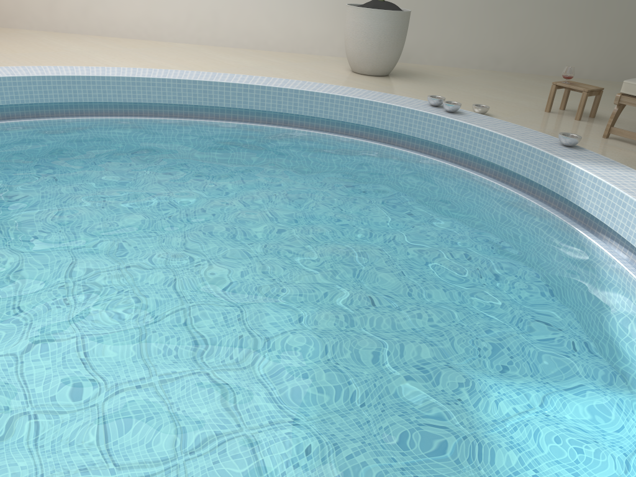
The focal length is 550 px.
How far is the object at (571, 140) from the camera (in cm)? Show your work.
Edge pixels: (558, 135), (581, 139)
Physical span ≈ 14.8 cm
Span in pixels = sqrt((581 - 558)^2 + (139 - 135)^2) = 23 px
Depth = focal length * physical span / span in pixels = 550 * 14.8 / 23 = 353.9 cm
